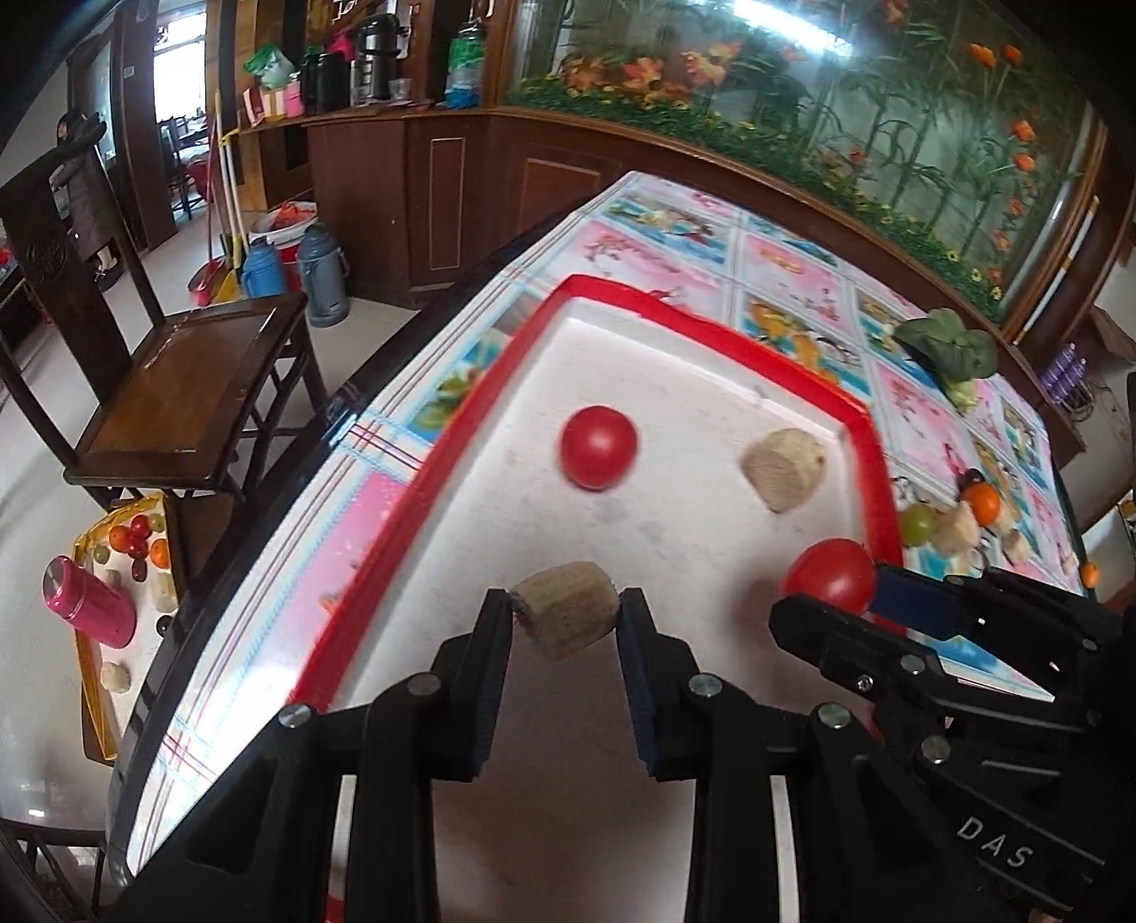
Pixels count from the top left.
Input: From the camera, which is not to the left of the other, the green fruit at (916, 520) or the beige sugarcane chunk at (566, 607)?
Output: the green fruit
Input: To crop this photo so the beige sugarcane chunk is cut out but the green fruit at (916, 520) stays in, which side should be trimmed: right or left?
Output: left
